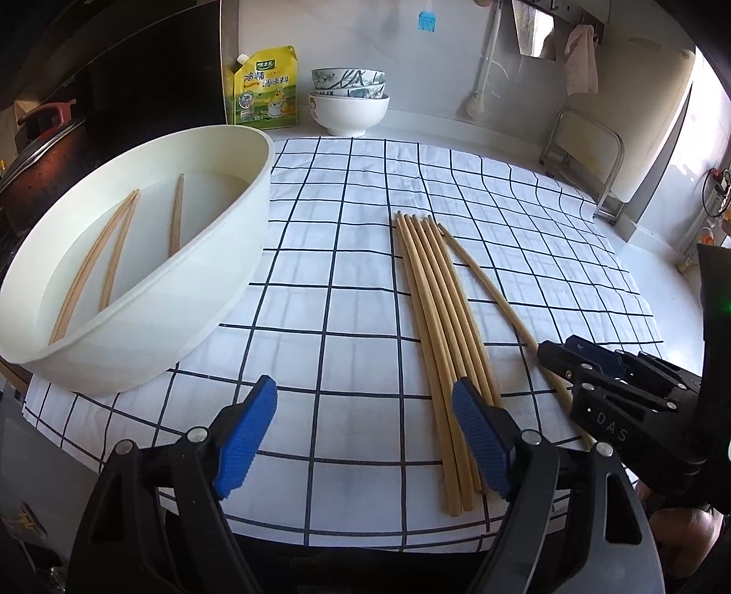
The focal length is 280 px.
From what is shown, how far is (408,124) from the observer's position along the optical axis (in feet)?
1.53

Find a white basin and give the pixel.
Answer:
(183, 311)

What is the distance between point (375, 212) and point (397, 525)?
9.95 inches

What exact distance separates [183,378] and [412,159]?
1.200 ft

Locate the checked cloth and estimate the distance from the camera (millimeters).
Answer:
(347, 256), 219 millimeters

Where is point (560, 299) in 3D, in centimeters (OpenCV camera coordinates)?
(18.6, -0.7, 21.9)

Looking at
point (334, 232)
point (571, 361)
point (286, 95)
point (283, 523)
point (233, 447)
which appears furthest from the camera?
point (286, 95)

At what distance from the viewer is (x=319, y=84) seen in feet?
1.07

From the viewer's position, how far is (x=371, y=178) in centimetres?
30.8

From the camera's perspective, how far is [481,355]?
0.17 metres

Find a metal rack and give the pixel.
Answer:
(585,151)

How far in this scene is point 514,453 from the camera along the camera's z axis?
0.217ft

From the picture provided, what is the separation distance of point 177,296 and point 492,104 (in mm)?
614

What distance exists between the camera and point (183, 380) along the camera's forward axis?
0.14 metres

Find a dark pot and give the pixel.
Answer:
(41, 156)

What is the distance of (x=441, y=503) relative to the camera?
0.376 ft

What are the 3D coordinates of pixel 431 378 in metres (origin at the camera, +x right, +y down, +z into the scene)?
(0.039, 0.043, 0.160)

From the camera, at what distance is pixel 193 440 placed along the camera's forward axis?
0.218 ft

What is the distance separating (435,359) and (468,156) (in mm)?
324

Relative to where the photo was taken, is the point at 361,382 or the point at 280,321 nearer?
the point at 361,382

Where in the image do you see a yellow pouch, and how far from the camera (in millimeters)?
[265, 87], 384 millimeters

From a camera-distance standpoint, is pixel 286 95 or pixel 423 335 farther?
pixel 286 95
